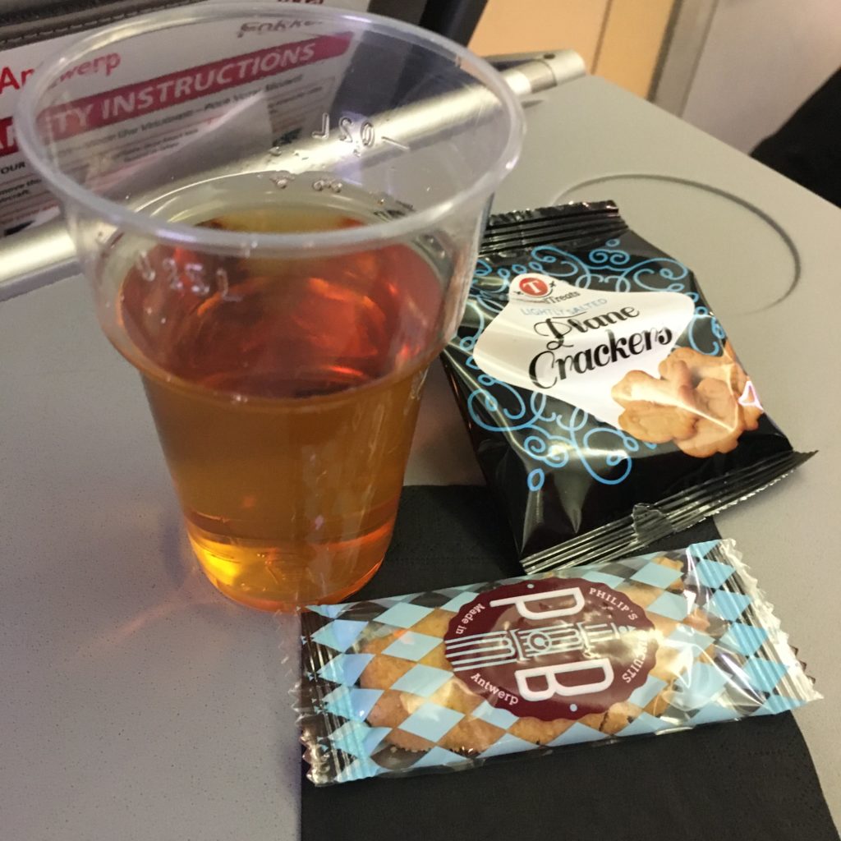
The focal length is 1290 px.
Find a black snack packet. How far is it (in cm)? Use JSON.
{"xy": [601, 388], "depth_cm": 30.4}
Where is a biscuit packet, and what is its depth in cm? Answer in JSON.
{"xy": [542, 662], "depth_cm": 26.2}
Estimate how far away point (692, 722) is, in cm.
25.9
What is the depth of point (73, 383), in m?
0.321
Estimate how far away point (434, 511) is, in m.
0.298
